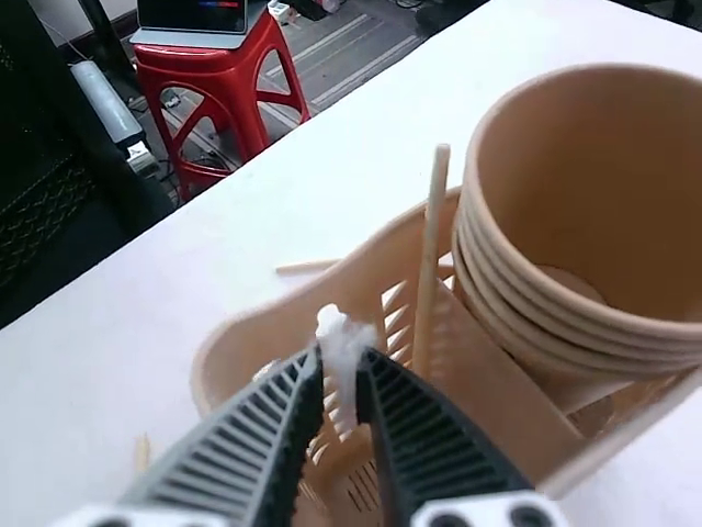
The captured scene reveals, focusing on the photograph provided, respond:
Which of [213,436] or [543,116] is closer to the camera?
[213,436]

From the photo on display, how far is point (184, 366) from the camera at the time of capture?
298 mm

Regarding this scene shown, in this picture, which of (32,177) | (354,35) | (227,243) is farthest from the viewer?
(354,35)

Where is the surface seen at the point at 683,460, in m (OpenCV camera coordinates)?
(0.161, 0.095, 0.240)

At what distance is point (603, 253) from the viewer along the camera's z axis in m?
0.166

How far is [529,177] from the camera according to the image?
0.157 metres

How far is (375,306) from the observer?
0.592 ft

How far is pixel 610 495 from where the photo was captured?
0.236 meters

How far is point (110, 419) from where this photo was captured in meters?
0.285

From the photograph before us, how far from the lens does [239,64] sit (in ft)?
3.303

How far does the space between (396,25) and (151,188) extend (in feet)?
4.500

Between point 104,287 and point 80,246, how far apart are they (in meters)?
0.281

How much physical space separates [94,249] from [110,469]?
38.8 centimetres

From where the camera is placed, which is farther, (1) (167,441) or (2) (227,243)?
(2) (227,243)

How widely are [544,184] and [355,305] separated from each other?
7.4 cm

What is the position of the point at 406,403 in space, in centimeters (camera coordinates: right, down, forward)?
(1.2, 3.0, 10.7)

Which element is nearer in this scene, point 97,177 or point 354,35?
point 97,177

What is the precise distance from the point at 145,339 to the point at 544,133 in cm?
26.3

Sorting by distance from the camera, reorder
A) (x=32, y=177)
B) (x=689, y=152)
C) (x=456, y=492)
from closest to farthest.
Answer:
(x=456, y=492)
(x=689, y=152)
(x=32, y=177)

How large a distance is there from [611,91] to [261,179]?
280mm

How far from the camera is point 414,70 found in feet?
1.408

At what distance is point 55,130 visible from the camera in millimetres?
467

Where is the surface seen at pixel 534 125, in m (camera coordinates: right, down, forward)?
(0.052, -0.040, 0.142)
